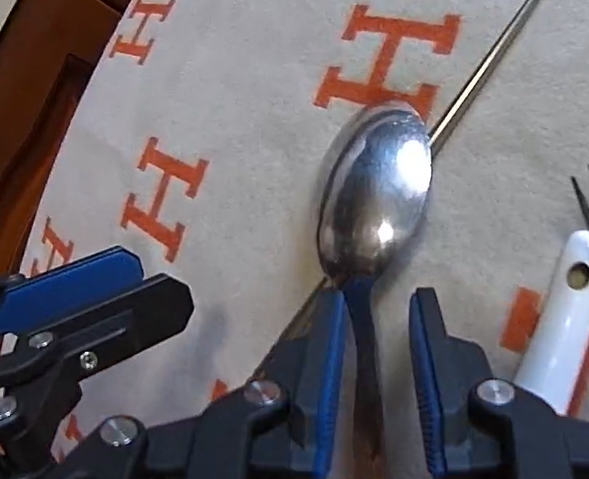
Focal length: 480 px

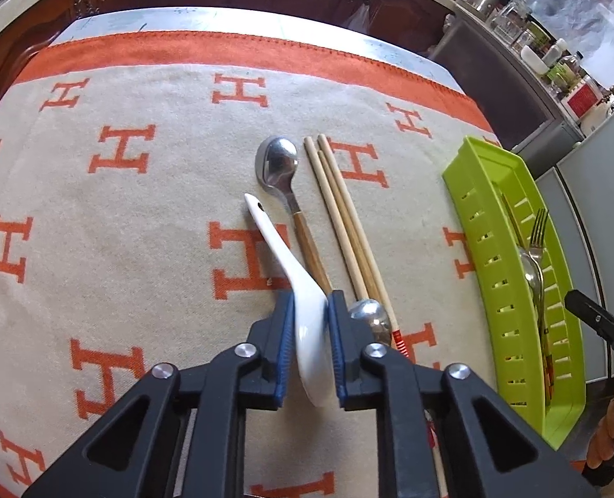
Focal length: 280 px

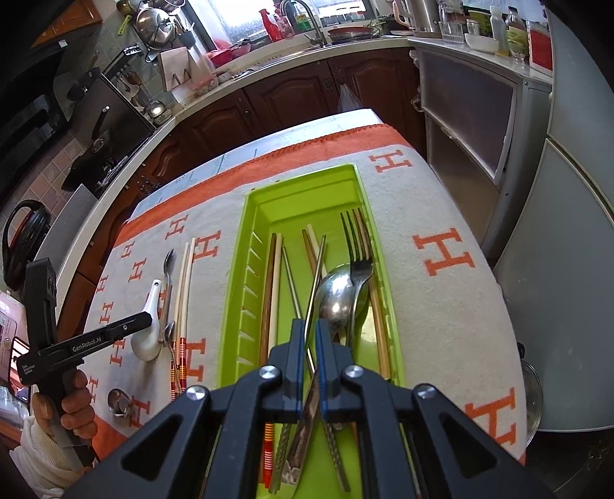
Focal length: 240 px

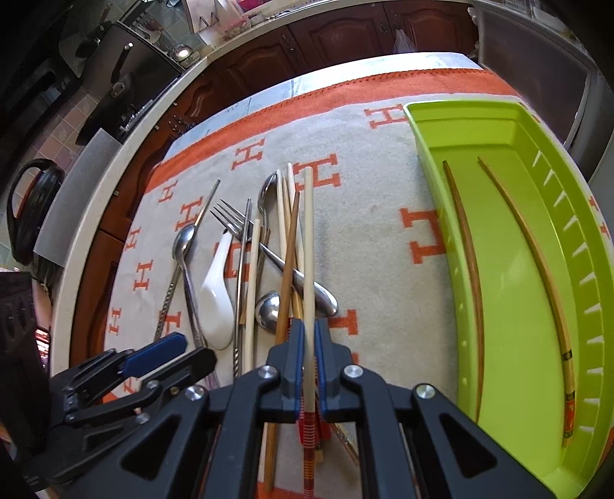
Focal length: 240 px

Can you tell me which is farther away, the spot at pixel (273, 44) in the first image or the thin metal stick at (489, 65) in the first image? spot at pixel (273, 44) in the first image
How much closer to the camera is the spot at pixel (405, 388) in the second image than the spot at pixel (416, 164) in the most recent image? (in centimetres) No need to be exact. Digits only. 11
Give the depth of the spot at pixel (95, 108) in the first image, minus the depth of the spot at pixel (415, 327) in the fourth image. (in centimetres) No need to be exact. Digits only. 13
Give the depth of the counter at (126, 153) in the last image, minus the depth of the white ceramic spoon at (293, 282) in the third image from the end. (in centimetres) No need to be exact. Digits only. 26
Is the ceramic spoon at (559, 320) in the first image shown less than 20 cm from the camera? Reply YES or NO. YES
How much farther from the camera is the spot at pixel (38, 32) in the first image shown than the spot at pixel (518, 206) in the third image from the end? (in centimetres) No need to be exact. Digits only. 7
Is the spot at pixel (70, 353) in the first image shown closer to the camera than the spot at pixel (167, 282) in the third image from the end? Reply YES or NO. YES
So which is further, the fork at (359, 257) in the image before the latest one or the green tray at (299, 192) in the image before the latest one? green tray
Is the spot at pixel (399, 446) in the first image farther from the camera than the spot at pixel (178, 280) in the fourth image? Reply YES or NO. NO
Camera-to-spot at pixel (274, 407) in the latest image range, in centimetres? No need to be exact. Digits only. 7
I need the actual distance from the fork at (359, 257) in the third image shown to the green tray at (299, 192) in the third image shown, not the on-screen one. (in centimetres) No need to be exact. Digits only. 10
